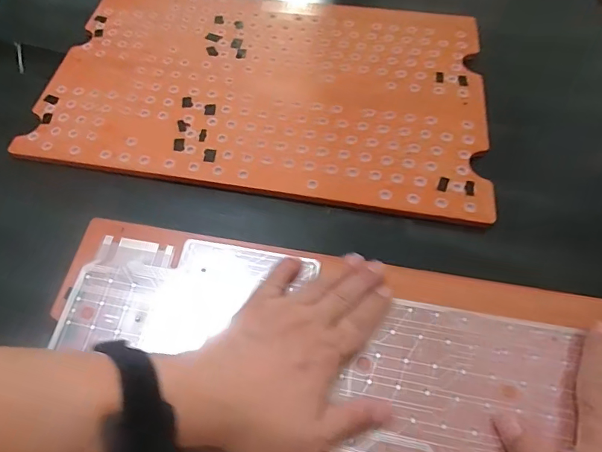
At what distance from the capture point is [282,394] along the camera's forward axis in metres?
0.257

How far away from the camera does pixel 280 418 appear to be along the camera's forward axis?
0.253 metres

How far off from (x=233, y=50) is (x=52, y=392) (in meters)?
0.387

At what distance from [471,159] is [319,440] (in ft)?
0.902

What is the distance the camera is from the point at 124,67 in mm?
451

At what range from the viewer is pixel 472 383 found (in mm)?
313

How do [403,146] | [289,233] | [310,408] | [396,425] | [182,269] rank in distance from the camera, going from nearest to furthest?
[310,408]
[396,425]
[182,269]
[289,233]
[403,146]

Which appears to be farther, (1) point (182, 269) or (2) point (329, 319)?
(1) point (182, 269)

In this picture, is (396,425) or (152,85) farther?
(152,85)

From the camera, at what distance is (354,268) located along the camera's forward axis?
338 mm

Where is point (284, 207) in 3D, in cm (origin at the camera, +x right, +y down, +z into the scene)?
(-1.5, -1.5, 38.1)

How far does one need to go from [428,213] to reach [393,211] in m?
0.028

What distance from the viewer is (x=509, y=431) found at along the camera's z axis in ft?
0.954

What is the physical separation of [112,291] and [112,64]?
263mm

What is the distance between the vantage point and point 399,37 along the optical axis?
50.1 centimetres

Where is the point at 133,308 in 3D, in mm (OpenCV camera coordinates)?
(-124, 60, 314)

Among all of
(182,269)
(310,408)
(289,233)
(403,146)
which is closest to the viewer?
(310,408)

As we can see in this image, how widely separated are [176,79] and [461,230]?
30.7cm

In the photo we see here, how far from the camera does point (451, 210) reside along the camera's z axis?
0.389m

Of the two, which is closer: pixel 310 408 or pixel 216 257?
pixel 310 408

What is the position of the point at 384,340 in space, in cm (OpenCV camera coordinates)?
(5.7, 8.0, 32.2)

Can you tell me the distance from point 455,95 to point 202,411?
37.7 centimetres

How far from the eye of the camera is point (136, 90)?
433 millimetres
